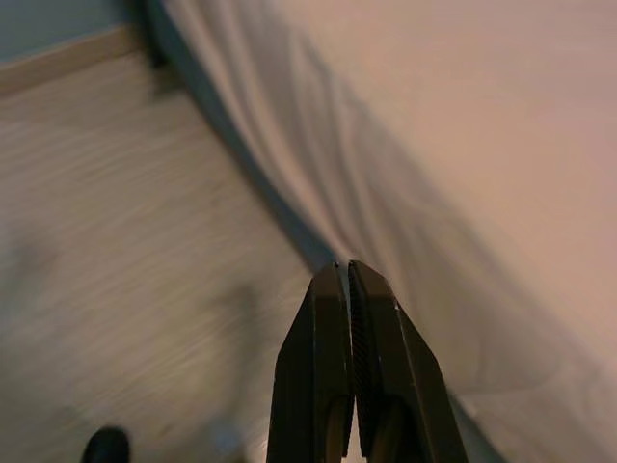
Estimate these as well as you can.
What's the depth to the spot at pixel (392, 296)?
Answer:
8.7 cm
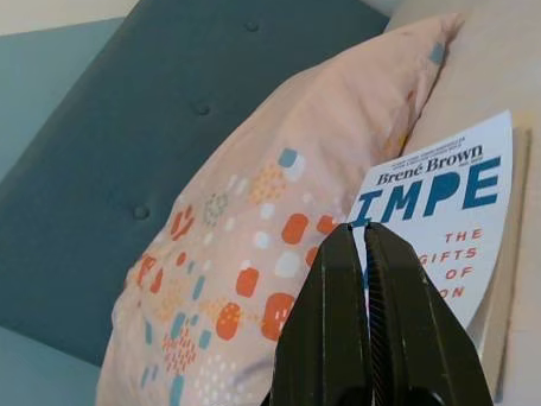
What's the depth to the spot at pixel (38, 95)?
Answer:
90.6 cm
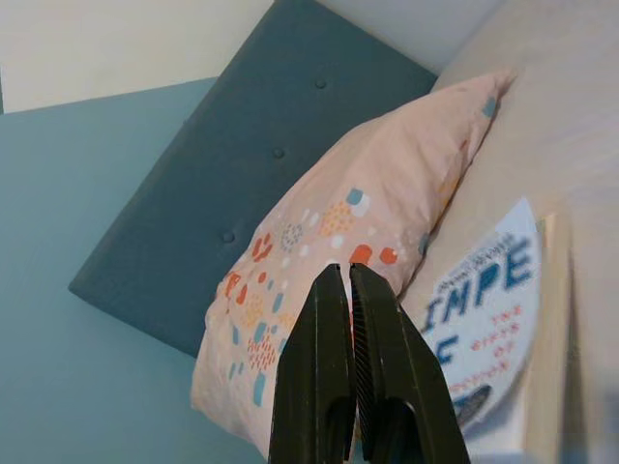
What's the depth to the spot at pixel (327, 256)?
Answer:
51.3 cm
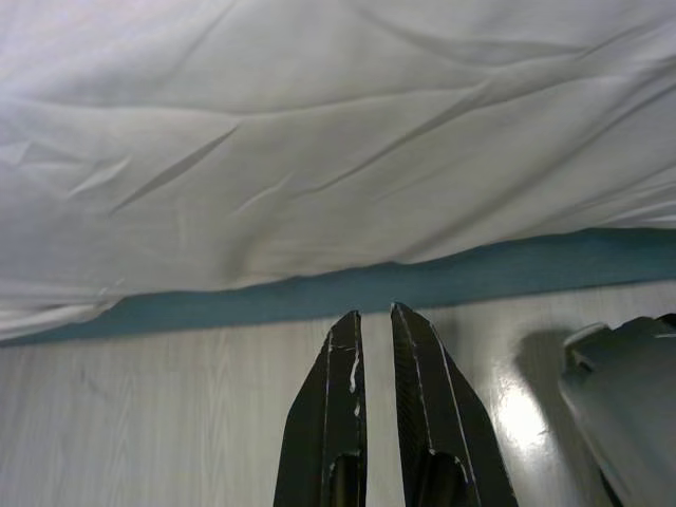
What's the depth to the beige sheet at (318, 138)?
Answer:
15.4 cm
